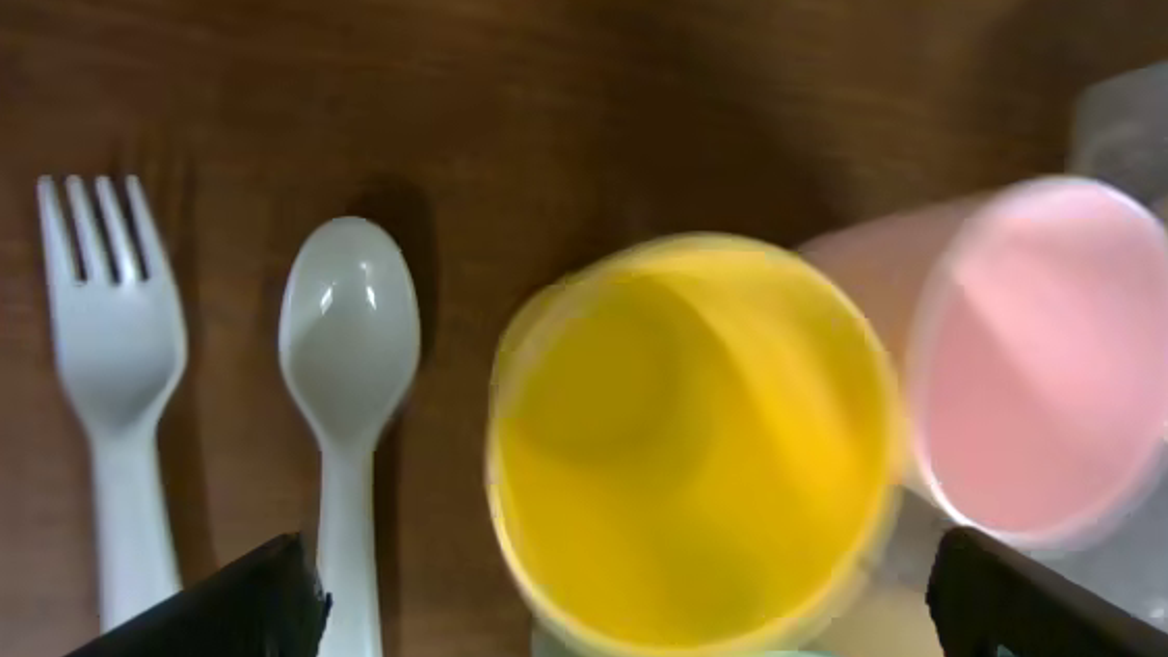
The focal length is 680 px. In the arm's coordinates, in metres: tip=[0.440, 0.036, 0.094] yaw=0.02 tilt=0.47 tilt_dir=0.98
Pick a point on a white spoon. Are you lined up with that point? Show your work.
White spoon: pixel (346, 371)
Where the gripper would land: (533, 426)
Offset right in the image ≈ -0.047 m
Offset up in the image ≈ 0.017 m
Image right, in the arm's axes = (cos(yaw), sin(yaw)) = (cos(0.02), sin(0.02)) = (1.000, 0.020)
Image up, in the arm's axes = (-sin(yaw), cos(yaw)) = (-0.020, 1.000)
Move = offset right × image right + offset up × image up = -0.047 × (1.000, 0.020) + 0.017 × (-0.020, 1.000) = (-0.047, 0.016) m
Target = tip + move = (0.440, 0.036) + (-0.047, 0.016) = (0.393, 0.052) m
Length of the move = √((-0.047)² + 0.016²) = 0.050 m
Lined up (within 0.02 m)? 0.050 ≥ 0.02, so no
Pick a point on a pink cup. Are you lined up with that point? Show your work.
Pink cup: pixel (1048, 358)
Where the gripper would land: (533, 426)
Offset right in the image ≈ 0.117 m
Offset up in the image ≈ 0.023 m
Image right, in the arm's axes = (cos(yaw), sin(yaw)) = (cos(0.02), sin(0.02)) = (1.000, 0.020)
Image up, in the arm's axes = (-sin(yaw), cos(yaw)) = (-0.020, 1.000)
Move = offset right × image right + offset up × image up = 0.117 × (1.000, 0.020) + 0.023 × (-0.020, 1.000) = (0.117, 0.025) m
Target = tip + move = (0.440, 0.036) + (0.117, 0.025) = (0.557, 0.061) m
Length of the move = √(0.117² + 0.025²) = 0.120 m
Lined up (within 0.02 m)? 0.120 ≥ 0.02, so no
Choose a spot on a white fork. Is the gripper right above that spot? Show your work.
White fork: pixel (111, 371)
Where the gripper would land: (533, 426)
Offset right in the image ≈ -0.099 m
Offset up in the image ≈ 0.018 m
Image right, in the arm's axes = (cos(yaw), sin(yaw)) = (cos(0.02), sin(0.02)) = (1.000, 0.020)
Image up, in the arm's axes = (-sin(yaw), cos(yaw)) = (-0.020, 1.000)
Move = offset right × image right + offset up × image up = -0.099 × (1.000, 0.020) + 0.018 × (-0.020, 1.000) = (-0.099, 0.016) m
Target = tip + move = (0.440, 0.036) + (-0.099, 0.016) = (0.341, 0.052) m
Length of the move = √((-0.099)² + 0.016²) = 0.100 m
Lined up (within 0.02 m)? 0.100 ≥ 0.02, so no
